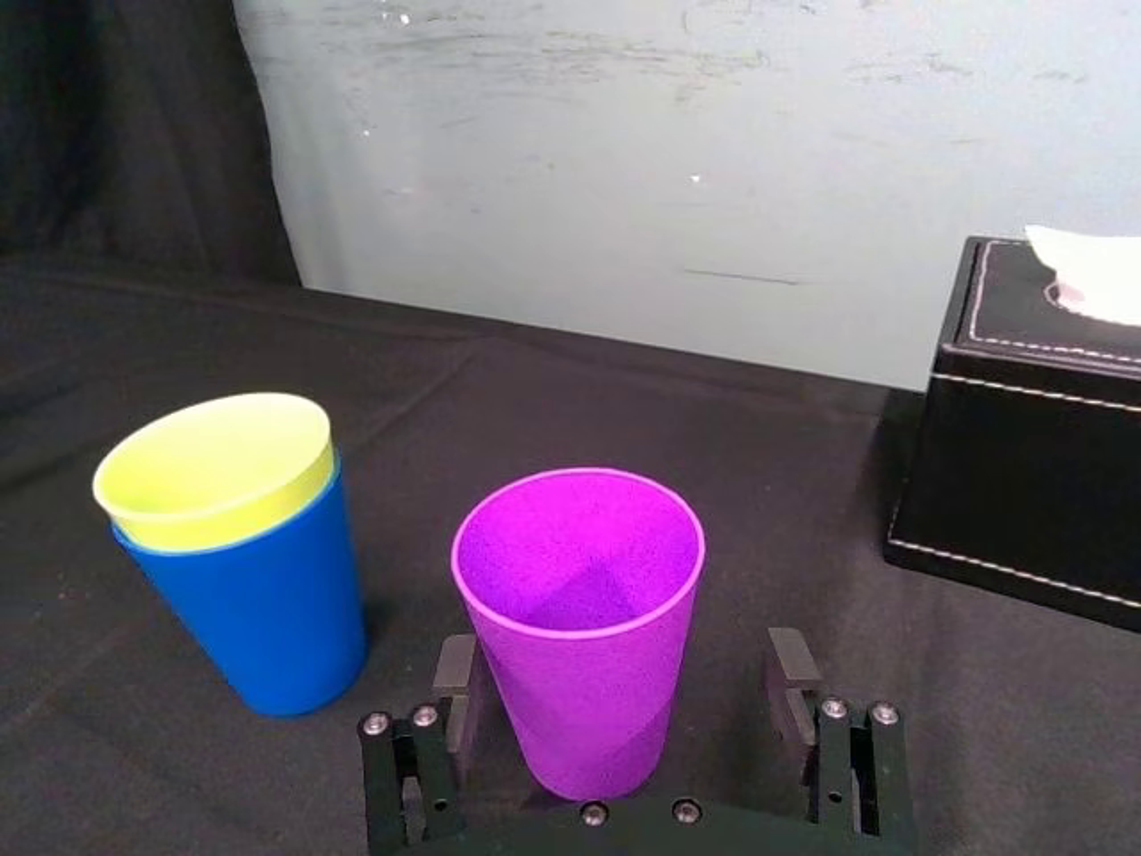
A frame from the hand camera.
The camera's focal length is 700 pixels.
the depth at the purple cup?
218 mm
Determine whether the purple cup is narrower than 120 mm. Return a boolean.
True
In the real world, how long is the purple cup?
89 mm
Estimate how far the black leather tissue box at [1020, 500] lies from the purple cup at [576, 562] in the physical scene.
155 mm
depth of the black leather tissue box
239 mm
